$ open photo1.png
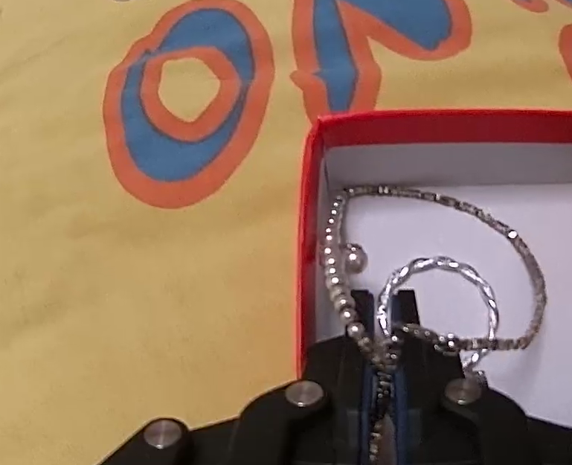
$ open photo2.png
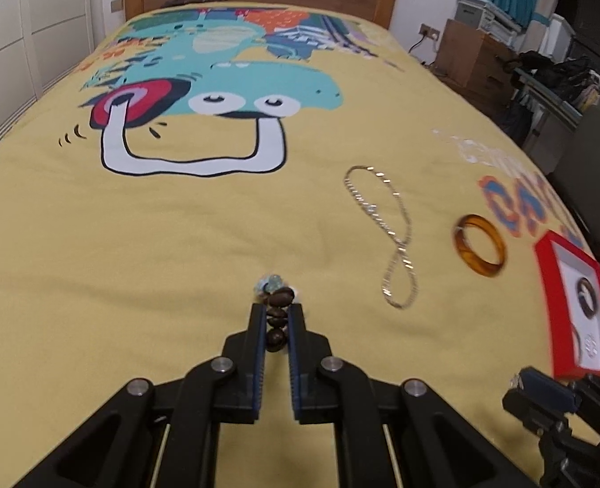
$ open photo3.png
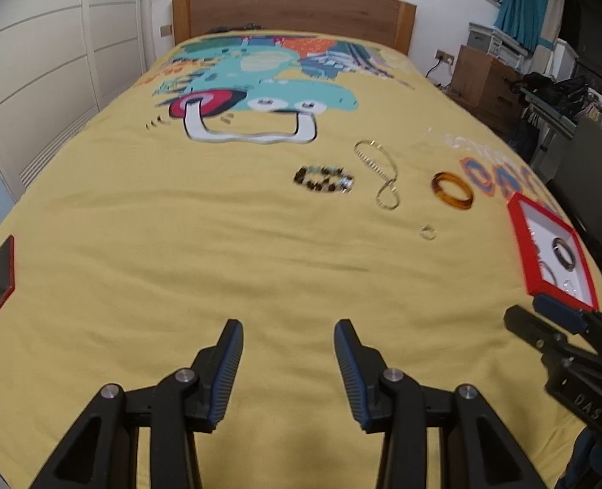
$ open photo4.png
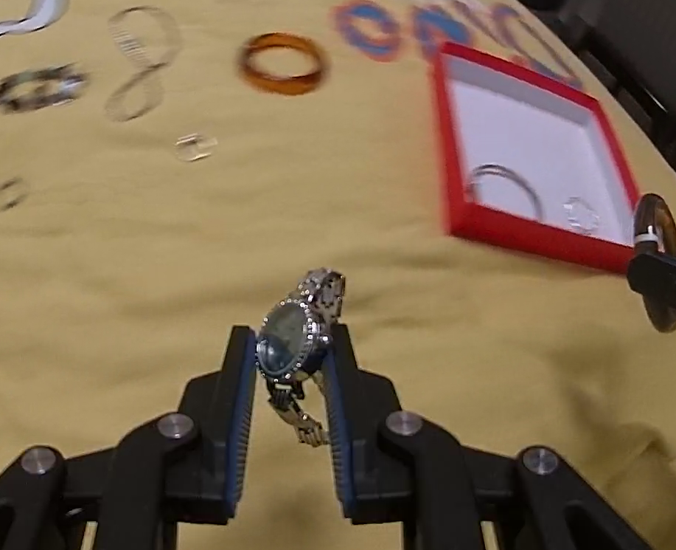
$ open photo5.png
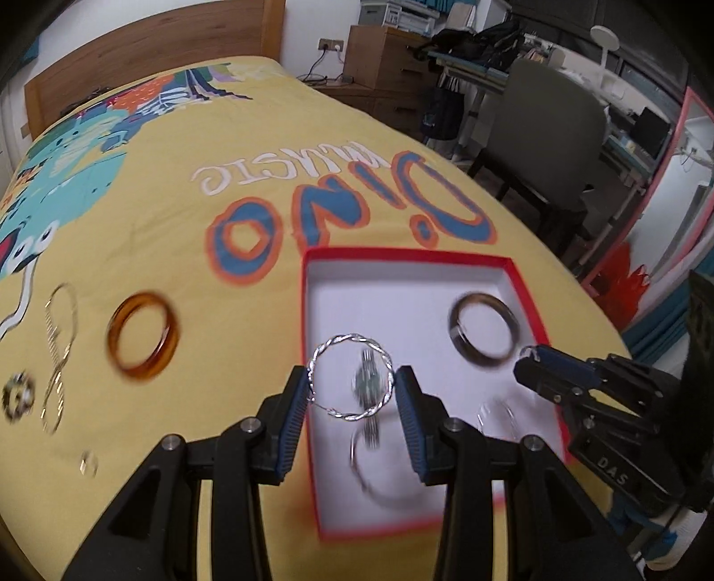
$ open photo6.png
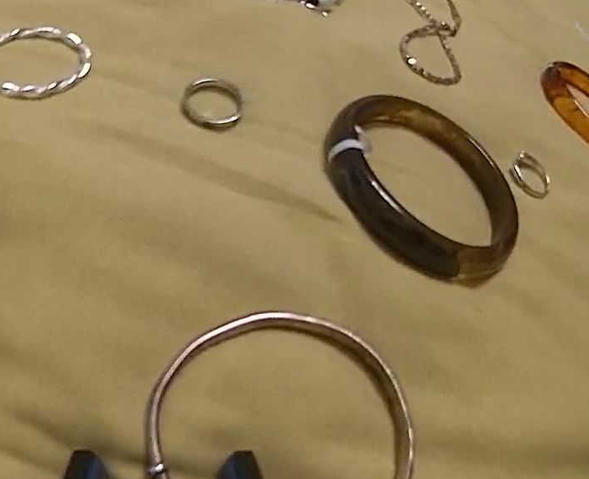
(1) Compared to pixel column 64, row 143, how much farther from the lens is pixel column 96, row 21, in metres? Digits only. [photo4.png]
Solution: 0.069
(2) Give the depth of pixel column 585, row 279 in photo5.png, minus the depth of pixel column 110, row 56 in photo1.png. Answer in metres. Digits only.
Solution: 0.851
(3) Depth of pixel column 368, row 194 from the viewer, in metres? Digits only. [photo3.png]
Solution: 0.328
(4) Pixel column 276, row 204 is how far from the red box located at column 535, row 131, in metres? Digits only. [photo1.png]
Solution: 0.093
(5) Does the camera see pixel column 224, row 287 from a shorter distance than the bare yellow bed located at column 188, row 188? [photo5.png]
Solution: Yes
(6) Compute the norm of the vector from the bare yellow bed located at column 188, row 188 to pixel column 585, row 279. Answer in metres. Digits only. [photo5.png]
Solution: 1.633
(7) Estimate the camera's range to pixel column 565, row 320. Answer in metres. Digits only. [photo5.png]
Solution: 0.263
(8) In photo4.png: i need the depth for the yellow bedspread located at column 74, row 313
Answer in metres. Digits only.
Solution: 0.219
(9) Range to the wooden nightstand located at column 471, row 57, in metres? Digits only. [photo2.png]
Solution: 1.116
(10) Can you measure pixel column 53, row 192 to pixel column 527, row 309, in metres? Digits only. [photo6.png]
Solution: 0.150
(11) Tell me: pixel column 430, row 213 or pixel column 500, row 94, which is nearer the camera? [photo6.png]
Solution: pixel column 430, row 213
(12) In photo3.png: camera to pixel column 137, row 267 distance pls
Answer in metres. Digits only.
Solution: 0.237
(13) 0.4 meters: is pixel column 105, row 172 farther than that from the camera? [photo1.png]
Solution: No
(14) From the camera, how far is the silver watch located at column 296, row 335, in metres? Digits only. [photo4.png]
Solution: 0.116
